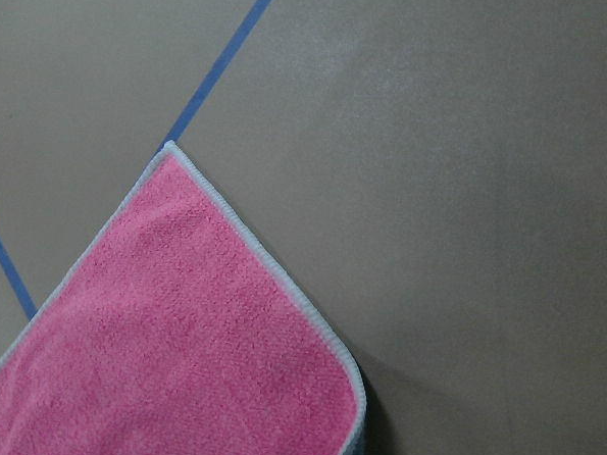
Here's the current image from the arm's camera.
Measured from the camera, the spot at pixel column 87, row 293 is 0.29 metres away.
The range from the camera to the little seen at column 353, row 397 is 0.19 metres.
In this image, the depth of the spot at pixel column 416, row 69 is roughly 0.21 metres.
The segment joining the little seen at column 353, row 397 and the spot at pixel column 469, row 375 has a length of 0.05 metres.
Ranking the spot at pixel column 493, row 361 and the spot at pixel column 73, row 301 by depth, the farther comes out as the spot at pixel column 73, row 301.
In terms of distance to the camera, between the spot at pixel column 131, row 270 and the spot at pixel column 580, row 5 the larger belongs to the spot at pixel column 131, row 270.
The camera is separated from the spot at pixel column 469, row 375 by 0.17 metres.
